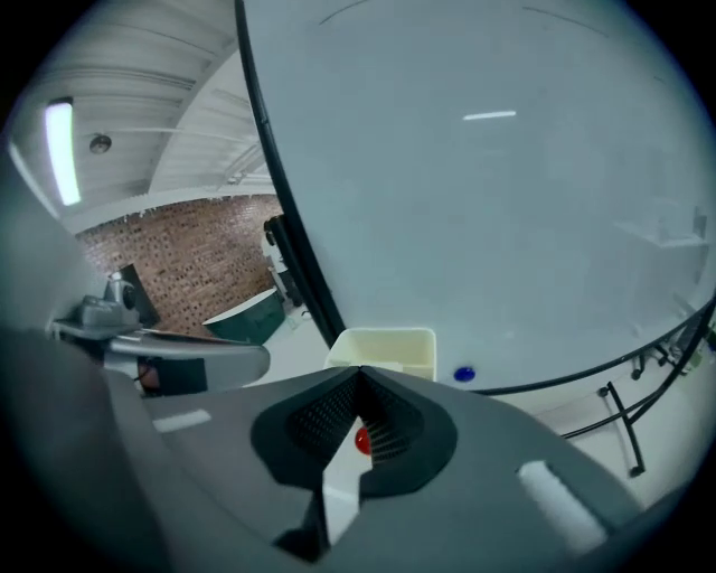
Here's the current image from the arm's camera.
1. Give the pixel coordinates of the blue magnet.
464,375
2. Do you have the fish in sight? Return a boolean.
false
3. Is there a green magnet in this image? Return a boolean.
false
